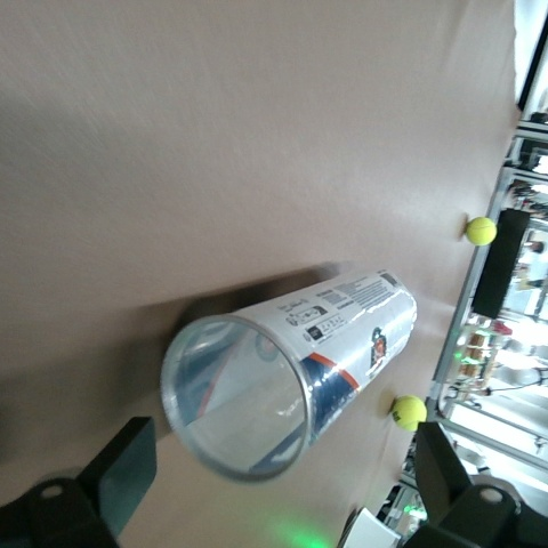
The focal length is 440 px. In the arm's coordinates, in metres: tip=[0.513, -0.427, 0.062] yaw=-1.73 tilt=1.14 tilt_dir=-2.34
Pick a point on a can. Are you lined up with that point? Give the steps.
Can: at (258, 377)
Spot straight below the gripper: (147, 376)
Gap right in the image ≈ 0.038 m
Gap up in the image ≈ -0.023 m
Image right, in the arm's axes = (cos(yaw), sin(yaw)) = (cos(-1.73), sin(-1.73)) = (-0.159, -0.987)
Image up, in the arm's axes = (-sin(yaw), cos(yaw)) = (0.987, -0.159)
Move = gap right * image right + gap up * image up = 0.038 * (-0.159, -0.987) + (-0.023) * (0.987, -0.159) = (-0.029, -0.034) m
New position = tip + move = (0.513, -0.427) + (-0.029, -0.034) = (0.484, -0.461) m
Distance to move = sqrt((-0.029)^2 + (-0.034)^2) = 0.045 m
Lined up (within 0.02 m)? 0.045 >= 0.02, so no
